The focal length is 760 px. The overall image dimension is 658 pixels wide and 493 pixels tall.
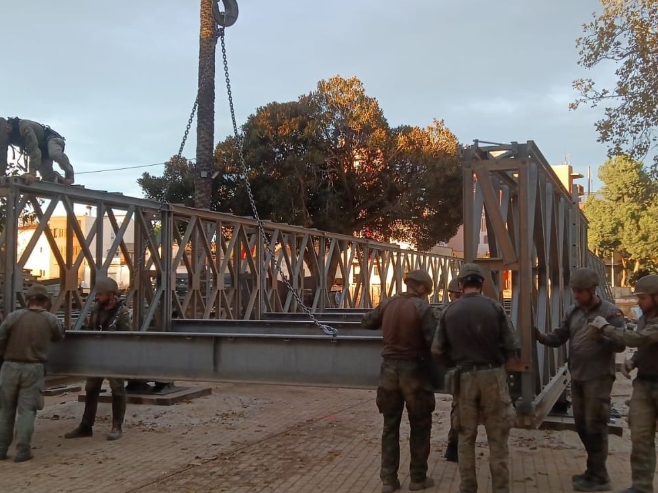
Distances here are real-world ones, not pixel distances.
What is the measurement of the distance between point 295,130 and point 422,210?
17.0 feet

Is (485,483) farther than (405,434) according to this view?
No

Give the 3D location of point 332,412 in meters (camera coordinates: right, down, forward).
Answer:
(0.04, 2.33, 10.71)

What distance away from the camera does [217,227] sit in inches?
495

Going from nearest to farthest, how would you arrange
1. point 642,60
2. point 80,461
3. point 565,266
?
point 80,461, point 565,266, point 642,60

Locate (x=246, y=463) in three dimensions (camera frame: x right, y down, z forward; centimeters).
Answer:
(-81, 211, 739)

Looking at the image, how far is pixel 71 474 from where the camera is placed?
693 centimetres

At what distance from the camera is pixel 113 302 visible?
8606mm

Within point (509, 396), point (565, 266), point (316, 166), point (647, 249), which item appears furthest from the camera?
point (647, 249)

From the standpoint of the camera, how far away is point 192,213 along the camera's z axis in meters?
11.7

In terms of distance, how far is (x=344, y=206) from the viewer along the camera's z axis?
26.1 m

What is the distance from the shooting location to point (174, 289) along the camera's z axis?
11.6 meters

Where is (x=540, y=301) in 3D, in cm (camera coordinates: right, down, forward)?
(208, 54, 756)

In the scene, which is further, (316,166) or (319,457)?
(316,166)

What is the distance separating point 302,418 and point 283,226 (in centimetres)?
493

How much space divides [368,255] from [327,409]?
821 centimetres

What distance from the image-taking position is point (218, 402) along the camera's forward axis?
37.0 ft

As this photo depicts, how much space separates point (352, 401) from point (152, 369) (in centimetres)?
475

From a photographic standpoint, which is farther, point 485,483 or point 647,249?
point 647,249

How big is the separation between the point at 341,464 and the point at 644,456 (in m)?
2.76

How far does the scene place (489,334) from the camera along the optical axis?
19.0 ft

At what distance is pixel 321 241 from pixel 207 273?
4.06 meters

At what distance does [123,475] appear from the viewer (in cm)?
687
